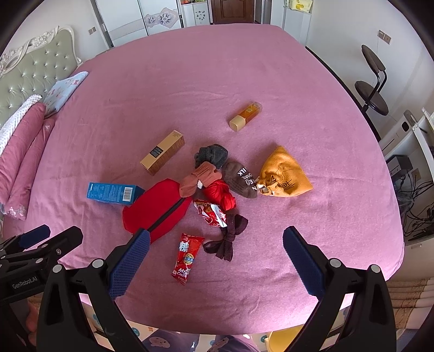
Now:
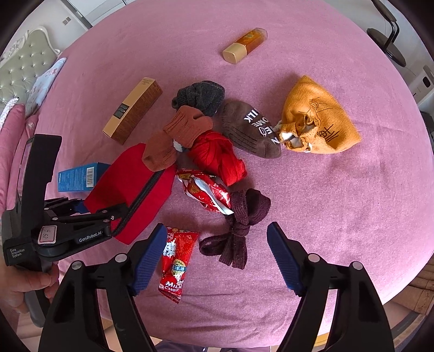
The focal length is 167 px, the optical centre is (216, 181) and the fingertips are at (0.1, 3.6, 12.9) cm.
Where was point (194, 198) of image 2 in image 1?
[205, 216]
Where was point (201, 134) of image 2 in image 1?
[214, 181]
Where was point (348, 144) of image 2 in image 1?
[300, 191]
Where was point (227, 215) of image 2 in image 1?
[222, 228]
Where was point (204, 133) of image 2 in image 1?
[216, 180]
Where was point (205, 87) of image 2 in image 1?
[217, 150]
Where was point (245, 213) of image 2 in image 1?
[233, 227]
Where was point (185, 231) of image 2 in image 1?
[195, 236]
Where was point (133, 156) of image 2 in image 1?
[164, 186]
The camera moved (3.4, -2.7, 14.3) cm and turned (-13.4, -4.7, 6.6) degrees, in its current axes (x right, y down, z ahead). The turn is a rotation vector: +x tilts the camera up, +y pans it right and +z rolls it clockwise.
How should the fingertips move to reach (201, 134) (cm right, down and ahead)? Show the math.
Match in image 1: (214, 181)
Lens distortion: too large to triangulate
Depth by eye ≈ 19.1 cm
Right of the camera = (x - centre x) · depth / focal length = (201 - 216) · 19.1 / 167 = -1.7 cm
Down from the camera = (y - centre y) · depth / focal length = (134 - 181) · 19.1 / 167 = -5.4 cm
Offset = (right, down, depth) - fingertips = (-1.7, -5.4, 19.1) - (0.1, 3.6, 12.9) = (-1.8, -9.0, 6.2) cm
Is that point where the fingertips would close? no
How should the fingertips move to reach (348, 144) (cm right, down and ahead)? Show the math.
Match in image 1: (300, 191)
Lens distortion: too large to triangulate
Depth by eye ≈ 15.7 cm
Right of the camera ≈ 16.6 cm
Down from the camera ≈ -4.6 cm
Offset = (right, down, depth) - fingertips = (16.6, -4.6, 15.7) - (0.1, 3.6, 12.9) = (16.5, -8.2, 2.8) cm
Is that point where the fingertips would close? no
